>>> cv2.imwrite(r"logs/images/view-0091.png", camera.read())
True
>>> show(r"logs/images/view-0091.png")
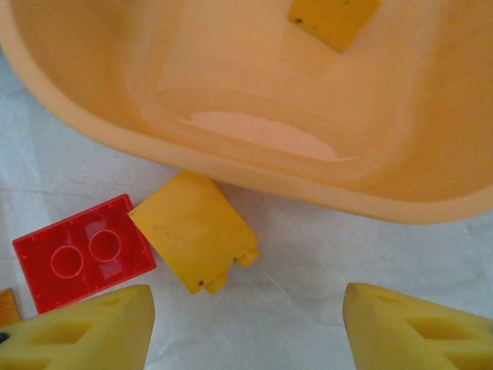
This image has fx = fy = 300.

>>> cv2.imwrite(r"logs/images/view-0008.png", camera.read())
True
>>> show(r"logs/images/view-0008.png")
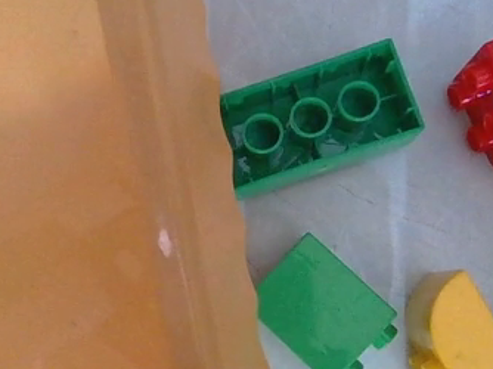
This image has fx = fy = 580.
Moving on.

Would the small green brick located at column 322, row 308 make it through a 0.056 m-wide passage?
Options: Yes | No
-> Yes
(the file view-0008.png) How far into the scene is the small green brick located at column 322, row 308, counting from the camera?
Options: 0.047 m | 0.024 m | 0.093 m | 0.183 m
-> 0.183 m
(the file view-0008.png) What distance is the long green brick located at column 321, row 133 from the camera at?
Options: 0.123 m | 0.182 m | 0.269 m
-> 0.182 m
